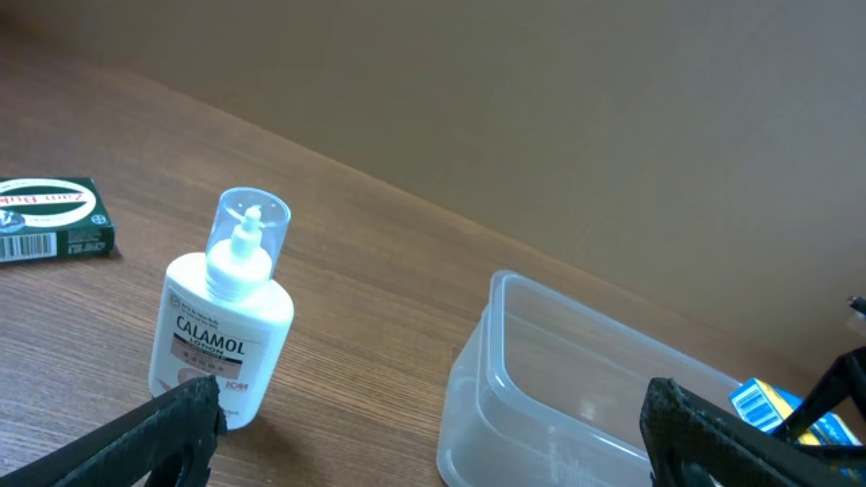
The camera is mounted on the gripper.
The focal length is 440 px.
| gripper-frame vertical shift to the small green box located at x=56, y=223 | Down by 0.037 metres. |
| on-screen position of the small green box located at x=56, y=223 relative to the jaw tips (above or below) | Above. |
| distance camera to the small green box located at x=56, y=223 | 0.275 metres. |
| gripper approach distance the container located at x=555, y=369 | 0.213 metres. |
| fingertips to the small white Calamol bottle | 0.134 metres. |
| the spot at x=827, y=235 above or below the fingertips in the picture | Above. |
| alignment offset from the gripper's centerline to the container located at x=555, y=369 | Right by 0.101 metres, then down by 0.184 metres. |
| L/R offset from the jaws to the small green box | Left by 0.240 metres. |
